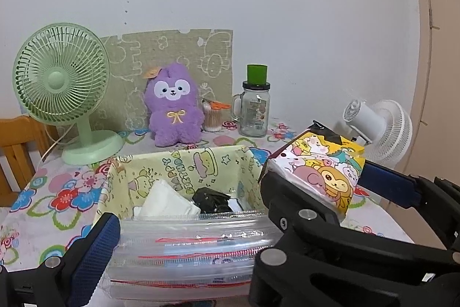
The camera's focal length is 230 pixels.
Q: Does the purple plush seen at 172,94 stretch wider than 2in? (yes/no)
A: yes
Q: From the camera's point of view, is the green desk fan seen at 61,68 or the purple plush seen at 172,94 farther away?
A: the purple plush
